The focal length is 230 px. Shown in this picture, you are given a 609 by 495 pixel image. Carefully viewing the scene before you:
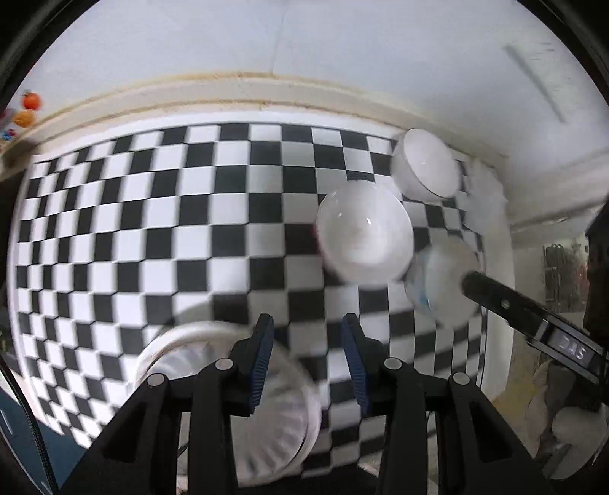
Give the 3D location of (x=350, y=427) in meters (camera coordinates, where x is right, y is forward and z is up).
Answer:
(0.061, 0.259, -0.237)

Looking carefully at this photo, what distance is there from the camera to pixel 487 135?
1.106 feet

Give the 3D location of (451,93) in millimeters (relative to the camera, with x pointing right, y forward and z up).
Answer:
(234, 254, 266)

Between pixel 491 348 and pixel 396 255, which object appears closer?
pixel 396 255

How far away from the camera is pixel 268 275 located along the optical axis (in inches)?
10.32

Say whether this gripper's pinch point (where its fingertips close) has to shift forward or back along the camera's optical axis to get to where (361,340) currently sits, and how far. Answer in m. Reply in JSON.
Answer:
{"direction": "back", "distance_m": 0.041}

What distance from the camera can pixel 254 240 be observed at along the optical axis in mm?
264

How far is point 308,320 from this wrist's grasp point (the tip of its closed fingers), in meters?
0.14

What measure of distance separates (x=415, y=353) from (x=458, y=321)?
0.280ft

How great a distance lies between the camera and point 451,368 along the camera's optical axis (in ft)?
1.02

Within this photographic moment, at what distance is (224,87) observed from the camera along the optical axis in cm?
25.6

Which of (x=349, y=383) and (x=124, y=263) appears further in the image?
(x=349, y=383)

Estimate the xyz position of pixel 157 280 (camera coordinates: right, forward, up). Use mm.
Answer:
(-173, 231, -27)

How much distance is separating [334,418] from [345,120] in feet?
1.44

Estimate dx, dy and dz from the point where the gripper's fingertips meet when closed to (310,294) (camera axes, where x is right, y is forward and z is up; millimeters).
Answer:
(4, 140, -8)

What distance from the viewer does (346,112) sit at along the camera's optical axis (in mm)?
324

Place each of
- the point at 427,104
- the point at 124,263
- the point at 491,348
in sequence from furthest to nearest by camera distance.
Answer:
the point at 491,348 > the point at 427,104 > the point at 124,263

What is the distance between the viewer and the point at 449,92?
0.25 metres

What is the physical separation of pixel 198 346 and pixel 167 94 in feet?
1.14

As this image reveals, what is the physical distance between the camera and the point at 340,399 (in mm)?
261

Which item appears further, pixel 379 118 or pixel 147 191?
pixel 379 118

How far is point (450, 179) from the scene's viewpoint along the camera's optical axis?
28.6 cm

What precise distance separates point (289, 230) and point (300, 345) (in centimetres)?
13.6

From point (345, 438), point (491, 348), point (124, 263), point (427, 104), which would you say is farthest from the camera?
point (491, 348)

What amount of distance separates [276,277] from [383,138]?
0.28 m

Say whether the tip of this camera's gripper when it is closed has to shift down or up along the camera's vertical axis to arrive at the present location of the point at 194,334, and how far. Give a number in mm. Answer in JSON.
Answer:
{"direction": "down", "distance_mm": 38}

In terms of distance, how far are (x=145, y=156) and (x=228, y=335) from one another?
0.26 metres
